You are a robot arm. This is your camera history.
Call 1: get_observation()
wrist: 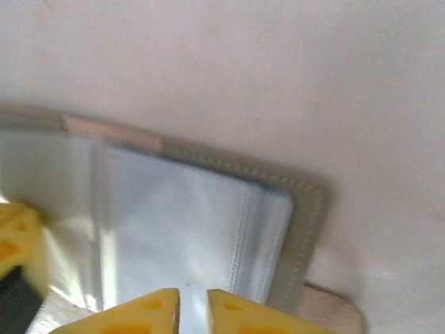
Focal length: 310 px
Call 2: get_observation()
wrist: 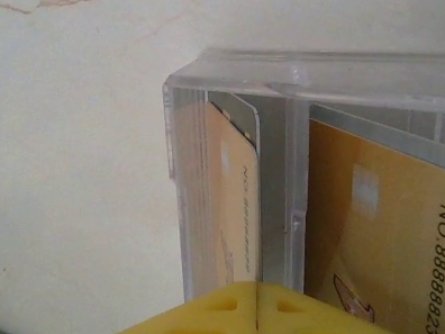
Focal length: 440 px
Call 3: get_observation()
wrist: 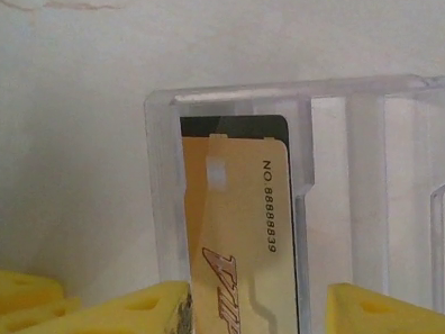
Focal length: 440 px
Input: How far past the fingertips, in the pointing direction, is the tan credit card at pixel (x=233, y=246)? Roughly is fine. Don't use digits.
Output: three centimetres
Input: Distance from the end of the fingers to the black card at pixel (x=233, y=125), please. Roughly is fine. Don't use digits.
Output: five centimetres
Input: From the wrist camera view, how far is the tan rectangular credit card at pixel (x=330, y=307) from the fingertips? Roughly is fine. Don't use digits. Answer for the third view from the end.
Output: five centimetres
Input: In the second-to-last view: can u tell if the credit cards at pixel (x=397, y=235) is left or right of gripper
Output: right
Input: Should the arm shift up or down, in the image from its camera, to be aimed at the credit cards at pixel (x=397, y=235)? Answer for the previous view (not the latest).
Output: up
